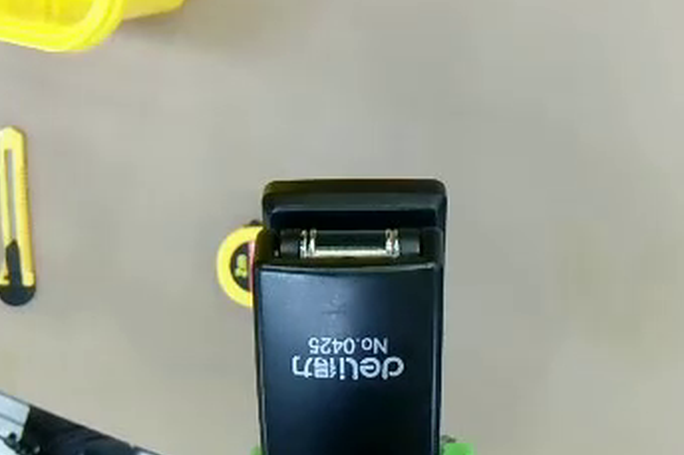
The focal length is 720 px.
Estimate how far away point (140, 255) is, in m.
0.538
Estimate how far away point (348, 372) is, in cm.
9.9
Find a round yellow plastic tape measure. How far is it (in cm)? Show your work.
Position in the image: (231, 271)
Endpoints: (232, 299), (239, 228)
Span in the image = √((239 - 232)² + (299 - 228)²) = 71 px
Actual span ≈ 5.2 cm
Depth = focal length × actual span / span in the image = 720 × 5.2 / 71 = 52.7 cm
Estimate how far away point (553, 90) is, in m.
0.474
